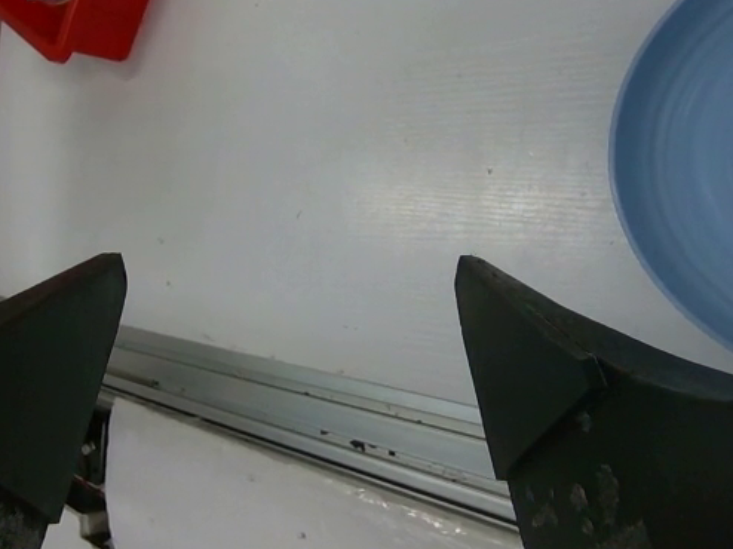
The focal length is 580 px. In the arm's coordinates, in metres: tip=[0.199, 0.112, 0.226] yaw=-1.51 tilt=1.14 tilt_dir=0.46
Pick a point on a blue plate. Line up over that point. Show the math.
Blue plate: at (690, 134)
Where the gripper would land: (559, 268)
Error right in the picture ≈ 0.065 m
Error up in the picture ≈ 0.063 m
Picture right, in the arm's axes = (cos(yaw), sin(yaw)) = (cos(-1.51), sin(-1.51)) = (0.061, -0.998)
Picture up, in the arm's axes = (-sin(yaw), cos(yaw)) = (0.998, 0.061)
Move = error right · picture right + error up · picture up = 0.065 · (0.061, -0.998) + 0.063 · (0.998, 0.061) = (0.067, -0.061) m
Target = tip + move = (0.199, 0.112) + (0.067, -0.061) = (0.266, 0.051) m
Distance to move = √(0.067² + (-0.061)²) = 0.091 m
Lined up before moving (within 0.02 m)? 0.091 ≥ 0.02, so no
